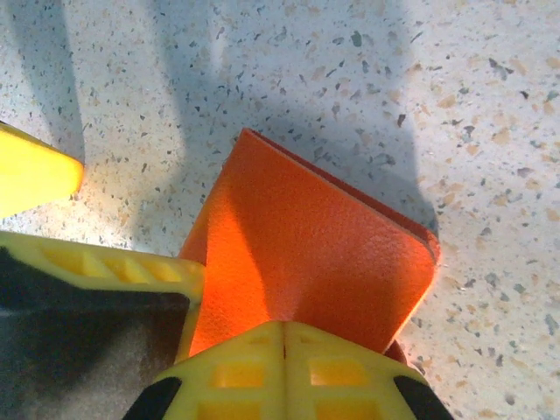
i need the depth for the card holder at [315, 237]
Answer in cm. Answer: 9.4 cm
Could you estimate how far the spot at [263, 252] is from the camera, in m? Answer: 0.102 m
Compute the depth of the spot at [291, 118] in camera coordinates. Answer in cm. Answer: 11.3 cm
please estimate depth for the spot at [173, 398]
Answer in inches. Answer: 2.3 in
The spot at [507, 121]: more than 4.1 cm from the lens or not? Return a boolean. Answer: true
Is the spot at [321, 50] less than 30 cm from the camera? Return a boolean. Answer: true
